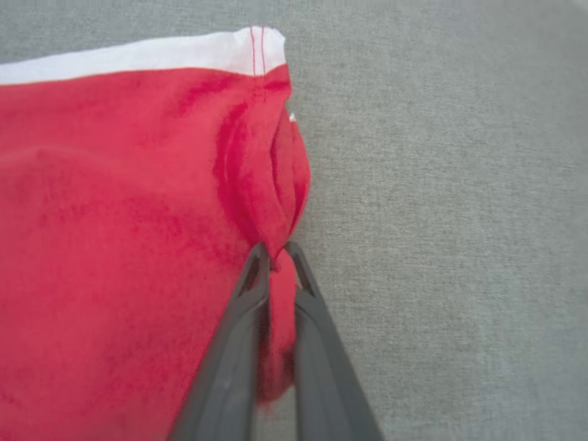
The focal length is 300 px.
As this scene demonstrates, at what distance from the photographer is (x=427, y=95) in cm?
17.2

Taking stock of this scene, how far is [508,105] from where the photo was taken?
177 mm

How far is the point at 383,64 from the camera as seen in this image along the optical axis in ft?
0.582

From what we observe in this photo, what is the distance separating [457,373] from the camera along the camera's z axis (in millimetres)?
124

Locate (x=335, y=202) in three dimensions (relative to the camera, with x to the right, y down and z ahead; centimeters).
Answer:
(2.0, -0.8, 14.3)

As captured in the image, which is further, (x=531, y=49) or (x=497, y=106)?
(x=531, y=49)

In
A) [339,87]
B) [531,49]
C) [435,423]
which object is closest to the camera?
[435,423]

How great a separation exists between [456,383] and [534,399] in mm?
39

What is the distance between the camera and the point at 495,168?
0.160m

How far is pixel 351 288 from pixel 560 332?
4.05 inches

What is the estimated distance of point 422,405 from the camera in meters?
0.119

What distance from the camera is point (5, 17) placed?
0.169 metres

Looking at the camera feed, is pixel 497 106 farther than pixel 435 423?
Yes

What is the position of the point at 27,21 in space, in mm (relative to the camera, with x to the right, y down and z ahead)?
(-153, -115, 168)

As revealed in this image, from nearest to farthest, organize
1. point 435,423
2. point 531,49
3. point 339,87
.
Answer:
point 435,423 < point 339,87 < point 531,49

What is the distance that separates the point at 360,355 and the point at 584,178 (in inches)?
6.41

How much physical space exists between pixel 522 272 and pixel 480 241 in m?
0.025

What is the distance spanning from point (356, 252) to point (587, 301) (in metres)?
0.119

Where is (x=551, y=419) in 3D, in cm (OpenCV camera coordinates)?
(11.5, 8.8, 12.3)

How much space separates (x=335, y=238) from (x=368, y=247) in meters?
0.016

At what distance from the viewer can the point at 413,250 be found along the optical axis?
0.139 meters

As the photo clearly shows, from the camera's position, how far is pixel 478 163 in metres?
0.159

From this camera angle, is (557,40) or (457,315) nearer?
(457,315)
